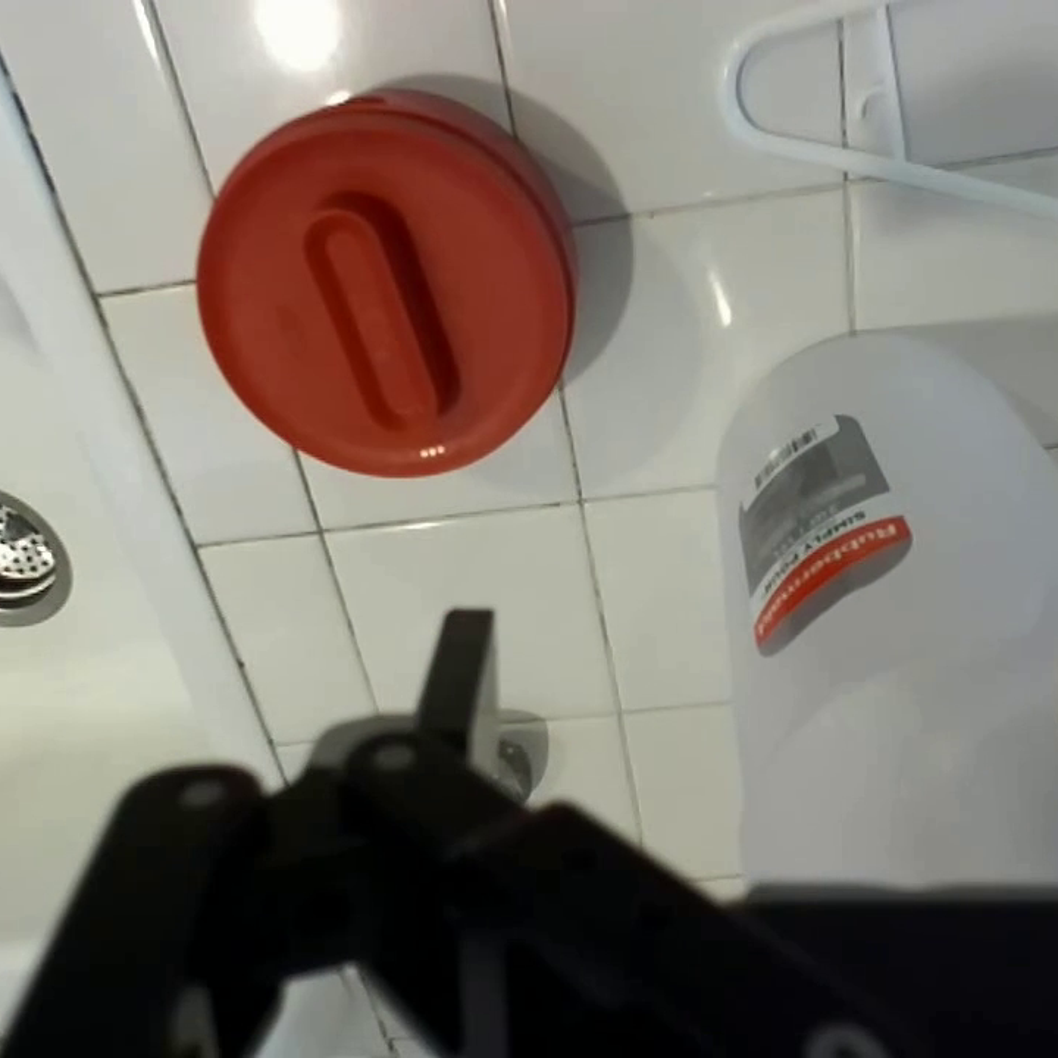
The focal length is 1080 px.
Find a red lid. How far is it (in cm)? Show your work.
Pixel: (376, 301)
Edge pixels: (196, 283), (575, 283)
Size in pixels = 575 - 196 = 379 px
Real size ~ 11.8 cm
Distance from the camera = focal length * real size / size in pixels = 1080 * 11.8 / 379 = 33.6 cm
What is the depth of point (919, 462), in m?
0.29
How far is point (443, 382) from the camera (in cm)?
34.4
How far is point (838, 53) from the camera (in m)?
0.35
